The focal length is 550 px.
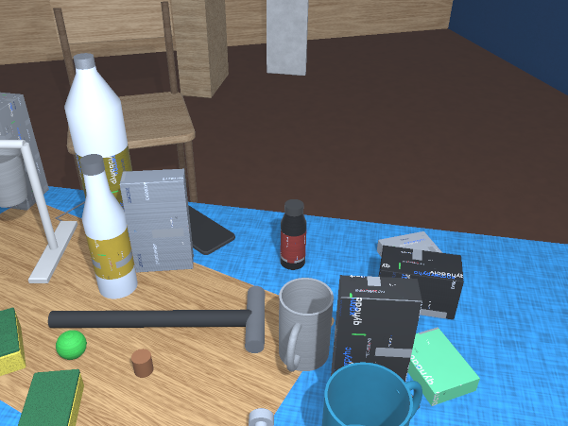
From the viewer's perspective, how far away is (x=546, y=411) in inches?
27.60

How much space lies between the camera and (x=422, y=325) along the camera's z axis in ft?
2.692

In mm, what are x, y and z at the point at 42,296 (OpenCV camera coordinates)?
(-378, 130, 862)

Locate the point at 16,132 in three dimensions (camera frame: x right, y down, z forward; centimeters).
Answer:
(-48.1, -14.5, 99.4)

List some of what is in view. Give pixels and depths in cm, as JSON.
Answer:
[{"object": "sponge", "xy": [51, 405], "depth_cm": 66.0}, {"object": "bottle", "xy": [293, 235], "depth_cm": 87.9}, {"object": "box", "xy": [431, 277], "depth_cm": 79.3}, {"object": "mug", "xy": [304, 325], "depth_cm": 69.8}]

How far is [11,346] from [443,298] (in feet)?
1.968

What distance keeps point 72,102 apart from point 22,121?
7.88 inches

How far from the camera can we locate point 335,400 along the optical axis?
63.3 cm

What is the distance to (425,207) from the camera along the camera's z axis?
2.417 m

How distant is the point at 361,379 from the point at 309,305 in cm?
16.2

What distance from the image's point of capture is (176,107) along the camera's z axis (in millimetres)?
2149

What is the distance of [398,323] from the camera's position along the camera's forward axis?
60.0cm

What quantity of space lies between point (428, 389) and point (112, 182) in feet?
1.965

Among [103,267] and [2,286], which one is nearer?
[103,267]

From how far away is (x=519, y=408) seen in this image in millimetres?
704

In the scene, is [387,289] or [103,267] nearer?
[387,289]

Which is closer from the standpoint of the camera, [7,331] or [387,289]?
[387,289]

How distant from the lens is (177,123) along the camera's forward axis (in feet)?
6.666
